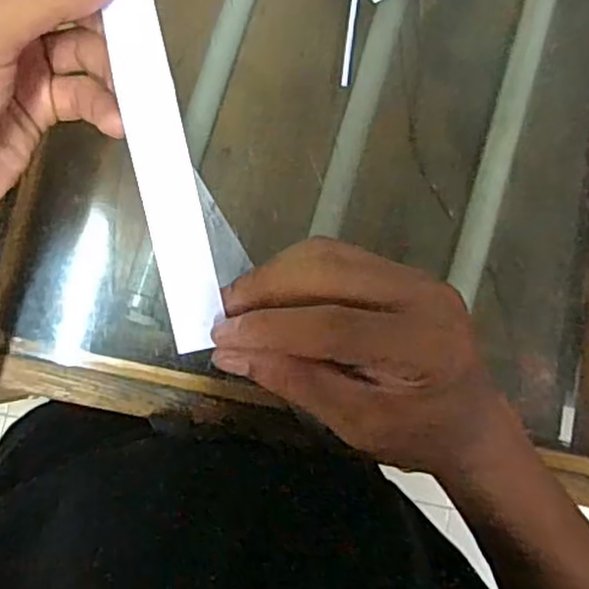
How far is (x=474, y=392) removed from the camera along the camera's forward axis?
29.3 centimetres

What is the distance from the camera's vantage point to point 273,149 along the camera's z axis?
584 mm

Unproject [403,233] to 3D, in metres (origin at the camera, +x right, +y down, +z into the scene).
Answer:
(0.089, -0.057, 0.587)

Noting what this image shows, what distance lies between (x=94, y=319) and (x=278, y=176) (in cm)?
22.5

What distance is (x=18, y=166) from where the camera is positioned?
0.849ft

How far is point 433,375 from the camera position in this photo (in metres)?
0.274

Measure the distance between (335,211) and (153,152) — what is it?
31.8 centimetres

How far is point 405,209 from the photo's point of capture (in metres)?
0.594

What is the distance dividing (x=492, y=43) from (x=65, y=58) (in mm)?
481

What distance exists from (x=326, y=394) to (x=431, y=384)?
4.2 cm

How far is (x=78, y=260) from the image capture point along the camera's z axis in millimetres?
431

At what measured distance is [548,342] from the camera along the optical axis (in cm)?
64.0

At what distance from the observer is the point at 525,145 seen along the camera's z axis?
2.072ft

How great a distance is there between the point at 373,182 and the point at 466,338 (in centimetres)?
33.1

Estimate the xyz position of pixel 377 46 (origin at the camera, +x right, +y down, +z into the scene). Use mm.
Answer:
(70, -217, 565)

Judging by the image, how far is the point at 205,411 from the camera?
1.484 ft

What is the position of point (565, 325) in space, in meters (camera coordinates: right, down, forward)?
(0.233, 0.020, 0.639)

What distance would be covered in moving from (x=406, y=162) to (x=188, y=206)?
1.248ft

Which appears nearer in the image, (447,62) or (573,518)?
(573,518)
